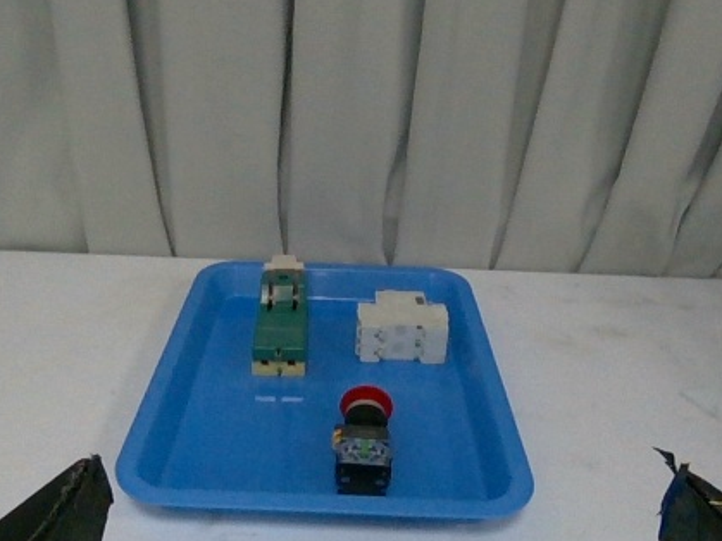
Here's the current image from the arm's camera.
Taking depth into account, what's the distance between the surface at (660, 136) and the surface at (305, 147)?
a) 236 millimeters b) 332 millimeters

b)

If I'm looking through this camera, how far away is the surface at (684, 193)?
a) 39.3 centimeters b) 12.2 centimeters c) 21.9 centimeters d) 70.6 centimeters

d)

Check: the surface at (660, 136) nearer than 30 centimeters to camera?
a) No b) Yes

a)

